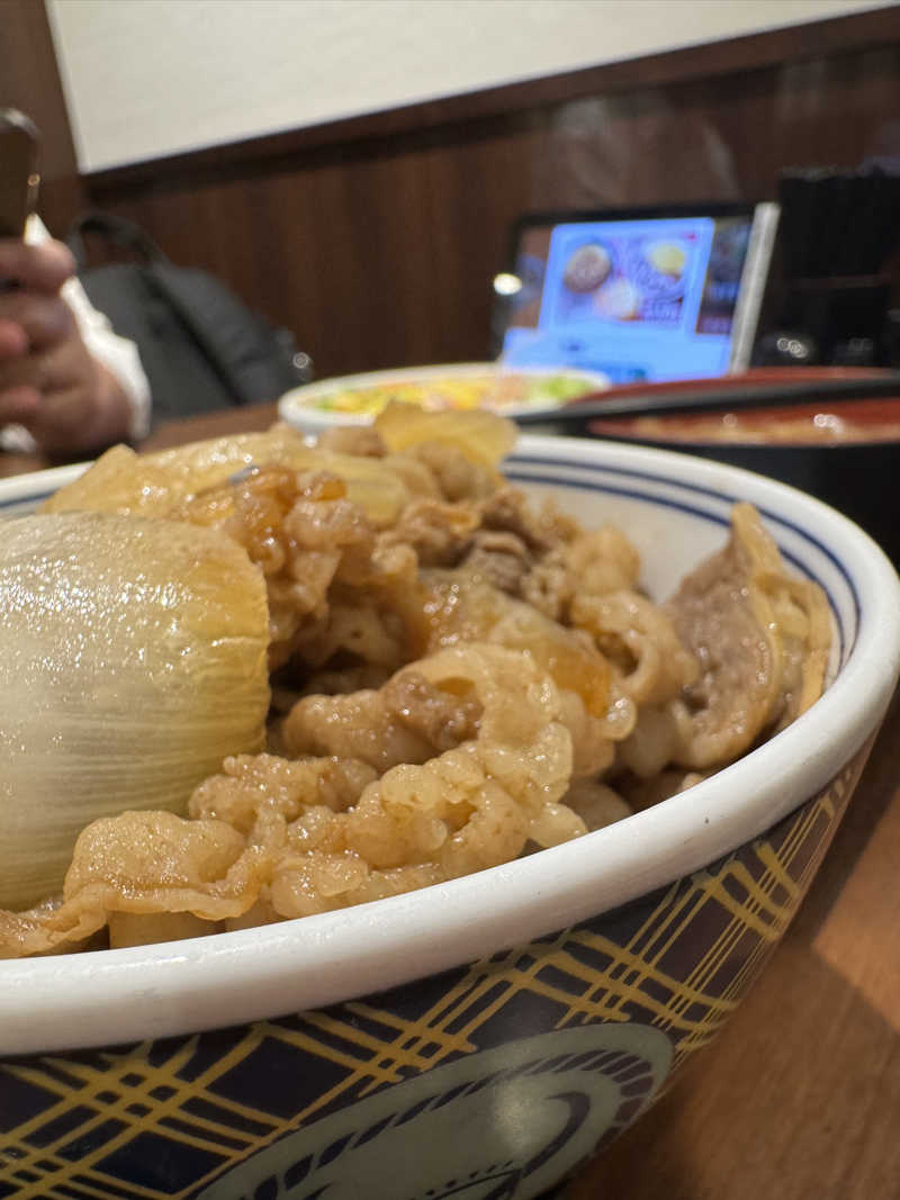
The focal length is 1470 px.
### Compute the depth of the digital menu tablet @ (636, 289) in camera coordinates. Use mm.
1207 millimetres.

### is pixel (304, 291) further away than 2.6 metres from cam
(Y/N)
N.

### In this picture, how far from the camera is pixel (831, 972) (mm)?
520 millimetres.

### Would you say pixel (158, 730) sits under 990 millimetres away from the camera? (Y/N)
Y.

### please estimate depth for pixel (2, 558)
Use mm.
481 millimetres.

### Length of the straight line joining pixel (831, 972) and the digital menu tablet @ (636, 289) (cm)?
78.9 centimetres.

